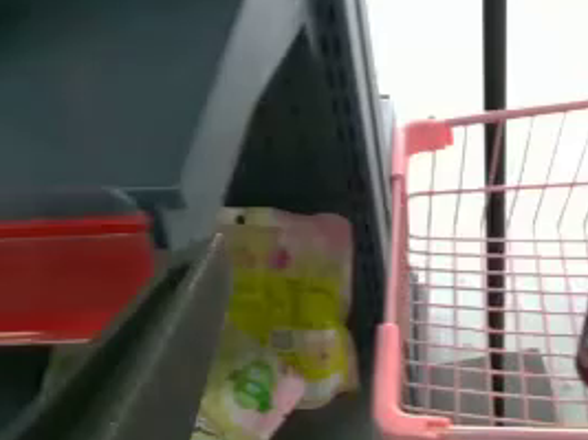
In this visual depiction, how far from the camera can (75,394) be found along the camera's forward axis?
92 millimetres

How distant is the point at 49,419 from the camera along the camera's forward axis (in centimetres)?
8.8

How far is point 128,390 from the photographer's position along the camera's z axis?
90 mm

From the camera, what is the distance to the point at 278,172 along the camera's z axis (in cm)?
57.1

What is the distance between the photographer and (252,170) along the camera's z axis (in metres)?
0.582

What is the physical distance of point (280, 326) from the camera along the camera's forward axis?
0.540m

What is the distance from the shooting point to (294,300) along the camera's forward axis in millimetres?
540
